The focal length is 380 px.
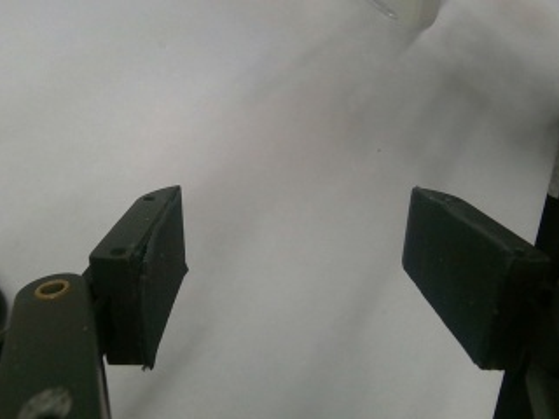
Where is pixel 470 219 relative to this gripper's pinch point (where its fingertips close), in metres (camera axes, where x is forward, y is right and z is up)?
(-0.025, 0.039, 0.000)

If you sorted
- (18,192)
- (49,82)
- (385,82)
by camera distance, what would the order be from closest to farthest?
(18,192) < (49,82) < (385,82)

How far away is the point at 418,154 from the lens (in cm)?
24.5

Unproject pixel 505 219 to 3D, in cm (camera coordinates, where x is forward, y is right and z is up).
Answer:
(24.9, 14.3, -0.6)

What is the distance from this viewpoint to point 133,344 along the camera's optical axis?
0.239 feet

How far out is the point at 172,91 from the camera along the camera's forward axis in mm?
198

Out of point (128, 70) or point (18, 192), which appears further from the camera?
point (128, 70)

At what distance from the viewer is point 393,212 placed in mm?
218

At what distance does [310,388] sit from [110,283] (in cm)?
11.8

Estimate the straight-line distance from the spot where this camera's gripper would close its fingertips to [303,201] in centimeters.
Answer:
8.7

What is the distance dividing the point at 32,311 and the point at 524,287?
89 millimetres

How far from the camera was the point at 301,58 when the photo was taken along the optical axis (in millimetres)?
245

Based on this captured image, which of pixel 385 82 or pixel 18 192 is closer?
pixel 18 192

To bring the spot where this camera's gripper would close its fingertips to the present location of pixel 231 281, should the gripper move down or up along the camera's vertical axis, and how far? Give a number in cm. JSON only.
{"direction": "down", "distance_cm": 3.0}

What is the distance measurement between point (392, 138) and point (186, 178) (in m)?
0.135

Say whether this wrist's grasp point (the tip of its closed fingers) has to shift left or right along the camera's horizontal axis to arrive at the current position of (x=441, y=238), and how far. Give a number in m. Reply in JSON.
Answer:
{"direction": "right", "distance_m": 0.036}

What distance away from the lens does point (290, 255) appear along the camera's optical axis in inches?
7.19

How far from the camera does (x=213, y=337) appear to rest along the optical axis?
0.505ft

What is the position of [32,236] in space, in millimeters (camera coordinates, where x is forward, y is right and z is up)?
(144, -98, -11)

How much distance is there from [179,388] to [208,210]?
3.01 inches

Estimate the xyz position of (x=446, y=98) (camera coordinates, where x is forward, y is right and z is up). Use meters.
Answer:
(0.282, 0.121, 0.081)

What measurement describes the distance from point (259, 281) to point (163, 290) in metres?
0.088

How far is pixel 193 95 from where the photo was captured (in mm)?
202

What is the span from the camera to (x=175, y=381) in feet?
0.466

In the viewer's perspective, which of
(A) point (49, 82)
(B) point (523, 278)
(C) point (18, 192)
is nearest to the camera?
(B) point (523, 278)

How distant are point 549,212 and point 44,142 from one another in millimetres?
313

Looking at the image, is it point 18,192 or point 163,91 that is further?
point 163,91
